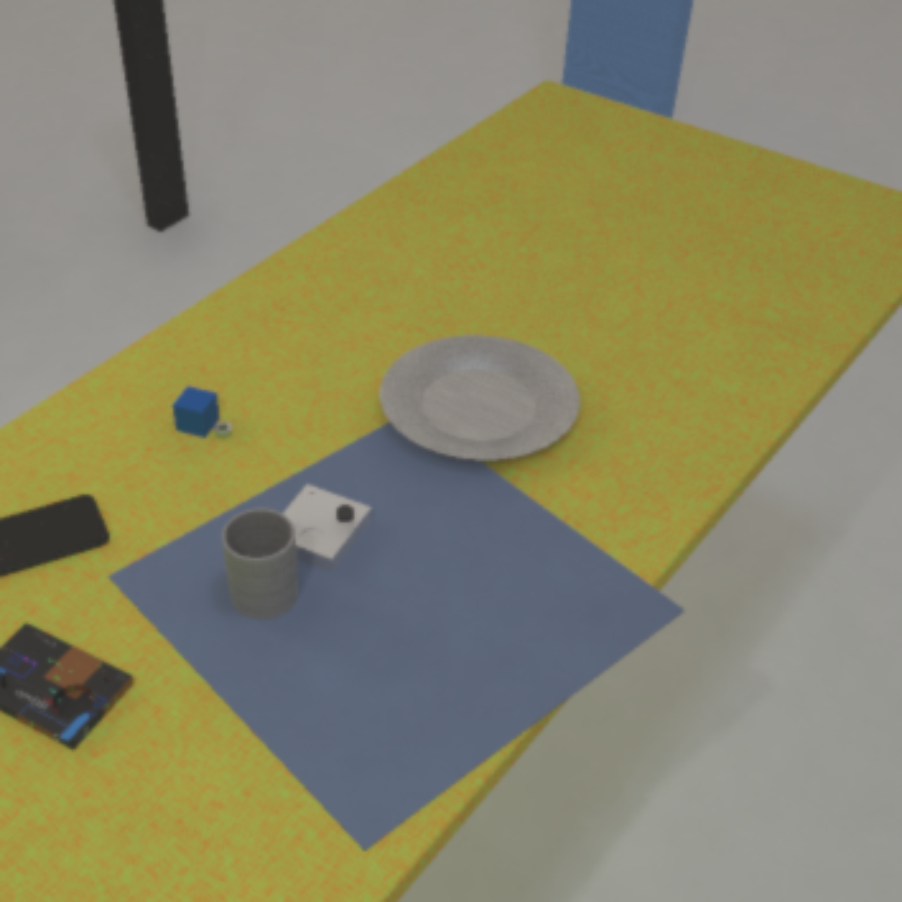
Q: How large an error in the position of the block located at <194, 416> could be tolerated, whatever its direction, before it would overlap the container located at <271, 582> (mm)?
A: 192
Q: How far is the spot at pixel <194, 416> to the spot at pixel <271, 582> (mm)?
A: 258
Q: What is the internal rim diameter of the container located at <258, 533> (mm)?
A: 55
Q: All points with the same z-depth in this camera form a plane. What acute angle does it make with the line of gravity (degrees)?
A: 41
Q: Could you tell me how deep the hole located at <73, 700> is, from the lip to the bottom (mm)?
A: 8
